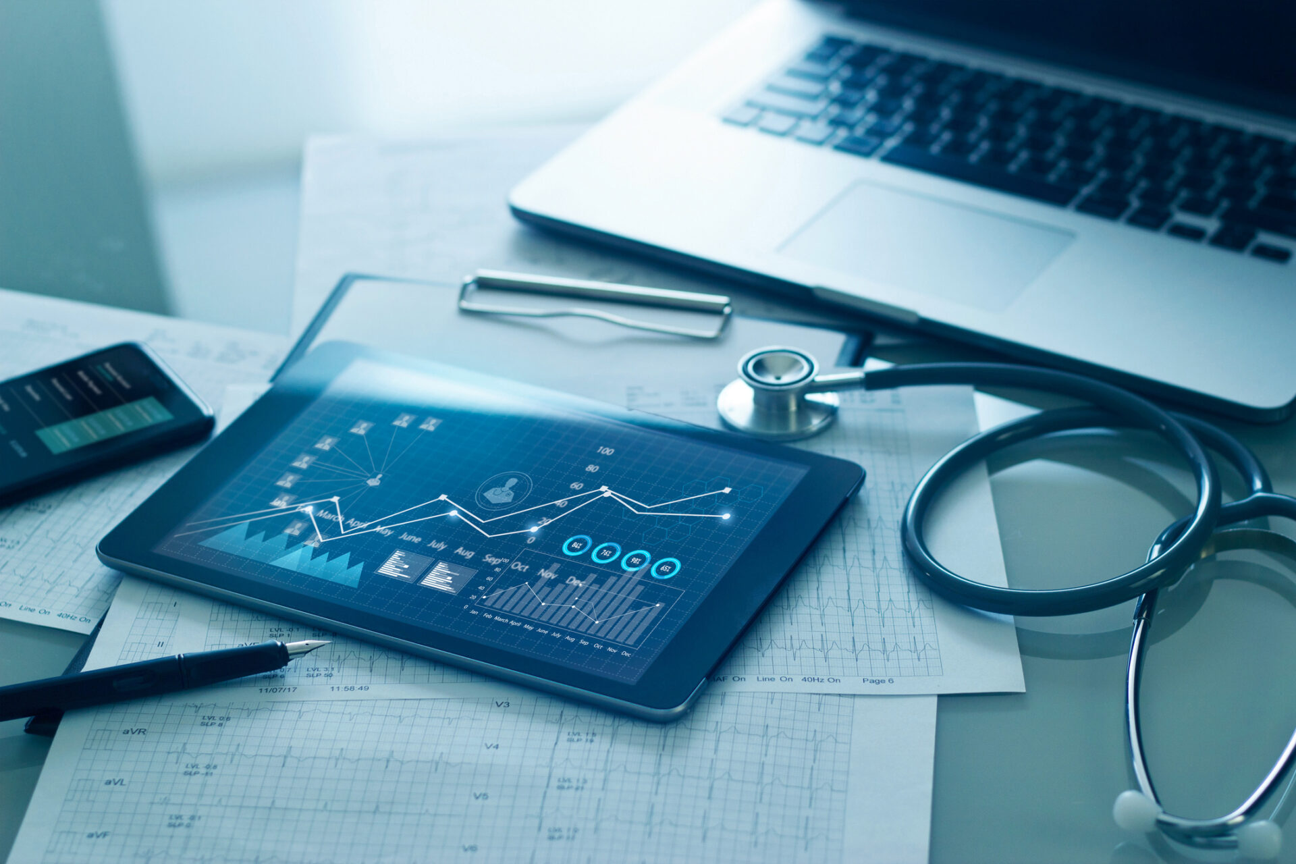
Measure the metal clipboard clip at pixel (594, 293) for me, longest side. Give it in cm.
12

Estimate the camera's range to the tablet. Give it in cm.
62

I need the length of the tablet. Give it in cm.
23

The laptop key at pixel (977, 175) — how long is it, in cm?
8

